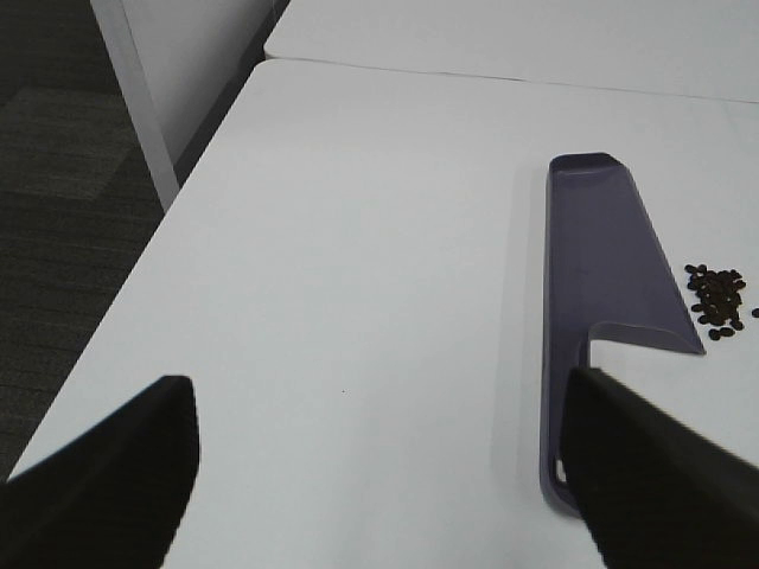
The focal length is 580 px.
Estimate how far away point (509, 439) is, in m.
0.408
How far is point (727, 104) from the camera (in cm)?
67.5
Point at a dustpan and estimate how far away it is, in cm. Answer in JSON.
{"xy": [599, 254], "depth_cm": 52.3}
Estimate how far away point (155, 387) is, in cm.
10.9
